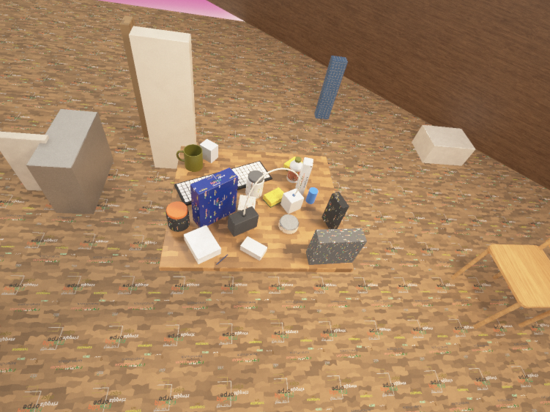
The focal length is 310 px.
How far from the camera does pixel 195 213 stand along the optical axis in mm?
1234

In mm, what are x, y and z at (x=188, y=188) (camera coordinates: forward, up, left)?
(1385, 78, 381)

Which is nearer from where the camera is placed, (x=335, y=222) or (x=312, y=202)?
(x=335, y=222)

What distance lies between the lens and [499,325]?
224.3 centimetres

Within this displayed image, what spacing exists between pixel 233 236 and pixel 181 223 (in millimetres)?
209

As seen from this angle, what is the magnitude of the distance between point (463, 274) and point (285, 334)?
1.546 m

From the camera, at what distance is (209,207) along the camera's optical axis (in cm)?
121.4

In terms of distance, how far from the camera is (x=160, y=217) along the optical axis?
2382 millimetres

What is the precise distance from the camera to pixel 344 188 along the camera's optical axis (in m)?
2.886

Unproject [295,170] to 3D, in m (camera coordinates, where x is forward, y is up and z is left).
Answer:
(1.462, 0.168, -0.096)

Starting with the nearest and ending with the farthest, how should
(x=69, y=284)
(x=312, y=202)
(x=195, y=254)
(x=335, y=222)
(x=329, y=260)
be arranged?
(x=195, y=254)
(x=329, y=260)
(x=335, y=222)
(x=312, y=202)
(x=69, y=284)

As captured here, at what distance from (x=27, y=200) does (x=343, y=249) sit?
2355 millimetres

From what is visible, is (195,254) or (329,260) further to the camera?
(329,260)

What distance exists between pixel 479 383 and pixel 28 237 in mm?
3095

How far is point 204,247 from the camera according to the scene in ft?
3.891

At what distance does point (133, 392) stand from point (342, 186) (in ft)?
7.185

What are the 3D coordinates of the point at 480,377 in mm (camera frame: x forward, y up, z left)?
(1990, -1102, -1324)

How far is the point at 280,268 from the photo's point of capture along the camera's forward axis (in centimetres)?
122.6

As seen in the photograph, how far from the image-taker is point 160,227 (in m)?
2.326

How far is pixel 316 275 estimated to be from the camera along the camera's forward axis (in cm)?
227.2

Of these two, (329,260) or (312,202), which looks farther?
(312,202)

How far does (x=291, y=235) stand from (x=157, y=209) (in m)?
1.467

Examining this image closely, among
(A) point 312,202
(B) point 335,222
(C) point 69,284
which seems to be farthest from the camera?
(C) point 69,284
